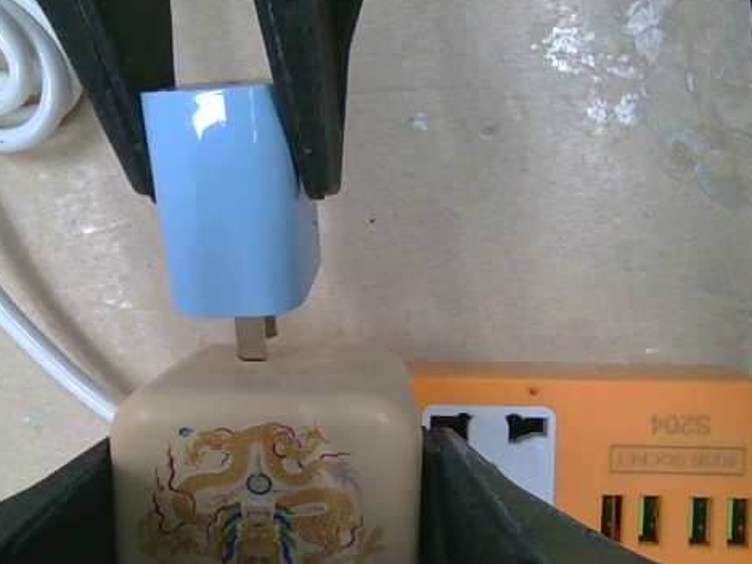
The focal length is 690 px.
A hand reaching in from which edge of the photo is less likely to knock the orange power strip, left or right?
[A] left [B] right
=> A
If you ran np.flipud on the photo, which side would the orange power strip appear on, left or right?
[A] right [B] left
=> A
